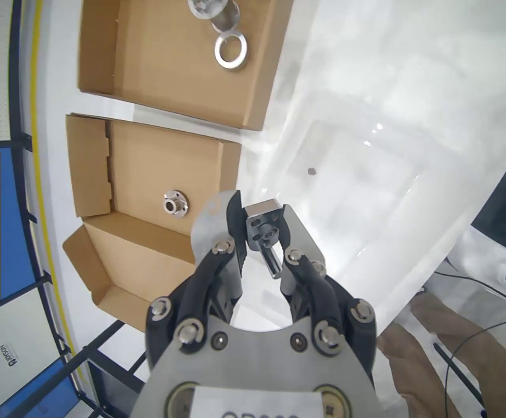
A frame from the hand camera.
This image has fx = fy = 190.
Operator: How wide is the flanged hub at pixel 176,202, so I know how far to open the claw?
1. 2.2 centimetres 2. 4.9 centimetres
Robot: 2
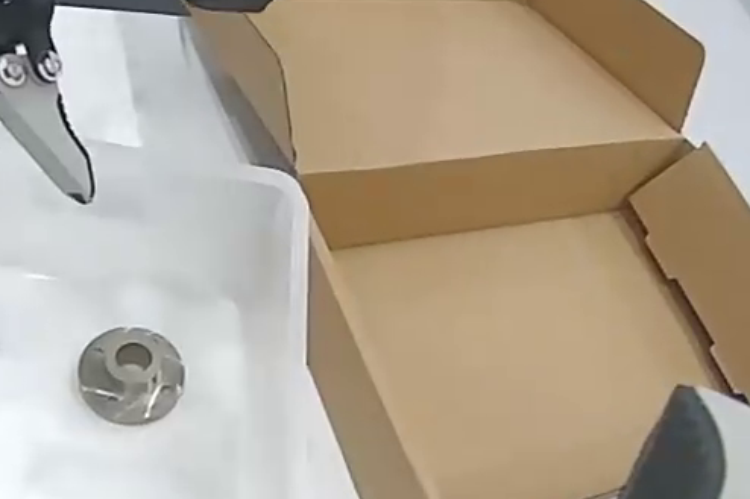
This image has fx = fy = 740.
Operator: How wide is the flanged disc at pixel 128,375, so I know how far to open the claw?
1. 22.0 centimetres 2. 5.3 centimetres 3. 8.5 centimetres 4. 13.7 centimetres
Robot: 2
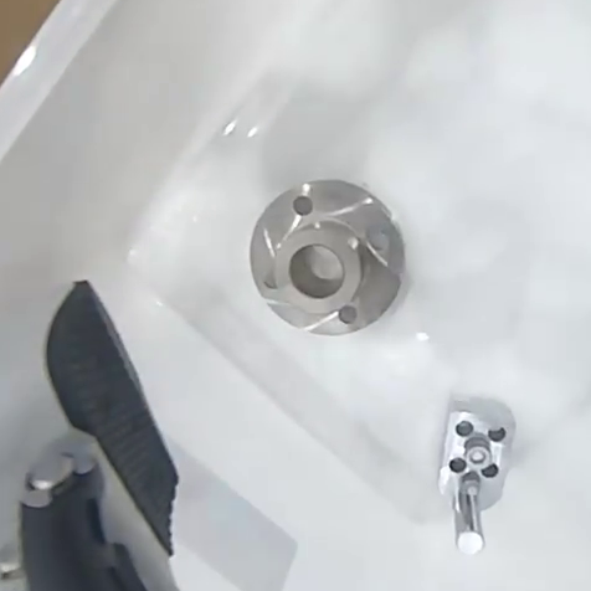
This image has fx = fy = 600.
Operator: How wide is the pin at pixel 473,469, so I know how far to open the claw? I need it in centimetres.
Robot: 2.6 centimetres
